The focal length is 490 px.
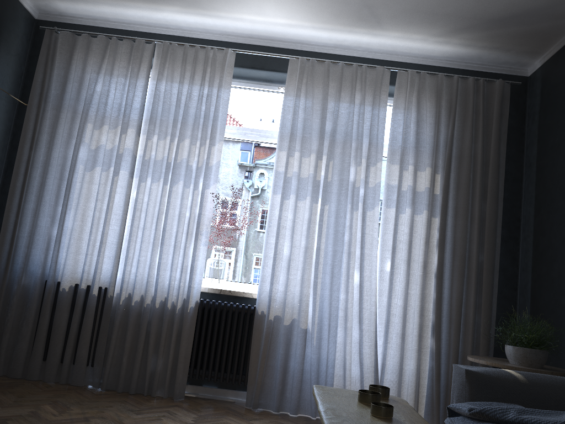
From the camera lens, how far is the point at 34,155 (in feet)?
12.9

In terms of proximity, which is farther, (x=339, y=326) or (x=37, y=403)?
(x=339, y=326)

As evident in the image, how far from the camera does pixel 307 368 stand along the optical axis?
12.0 feet

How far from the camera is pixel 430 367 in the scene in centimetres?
367

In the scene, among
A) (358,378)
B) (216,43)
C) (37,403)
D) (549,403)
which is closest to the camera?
(549,403)

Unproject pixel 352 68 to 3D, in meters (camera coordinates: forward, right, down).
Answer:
(4.01, 0.57, -1.24)

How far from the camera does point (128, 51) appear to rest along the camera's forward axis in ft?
13.2

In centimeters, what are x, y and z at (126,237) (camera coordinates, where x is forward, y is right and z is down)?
(379, -121, 14)

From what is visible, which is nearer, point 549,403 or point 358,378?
point 549,403

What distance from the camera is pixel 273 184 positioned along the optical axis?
12.7 ft

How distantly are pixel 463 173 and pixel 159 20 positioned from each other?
111 inches

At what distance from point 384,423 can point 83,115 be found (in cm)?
352

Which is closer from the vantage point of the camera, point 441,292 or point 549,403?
point 549,403

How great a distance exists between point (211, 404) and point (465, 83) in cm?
322

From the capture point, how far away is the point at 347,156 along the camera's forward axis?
12.6 feet

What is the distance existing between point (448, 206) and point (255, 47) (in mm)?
2105

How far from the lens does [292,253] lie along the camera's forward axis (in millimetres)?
3744

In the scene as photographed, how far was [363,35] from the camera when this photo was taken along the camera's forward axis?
156 inches

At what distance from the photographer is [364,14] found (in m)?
3.69

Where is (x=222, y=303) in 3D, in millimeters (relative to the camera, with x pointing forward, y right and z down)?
(3800, -469, 648)

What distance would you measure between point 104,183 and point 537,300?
343 cm

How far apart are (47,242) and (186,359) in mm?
1403

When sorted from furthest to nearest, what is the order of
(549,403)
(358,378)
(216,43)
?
1. (216,43)
2. (358,378)
3. (549,403)
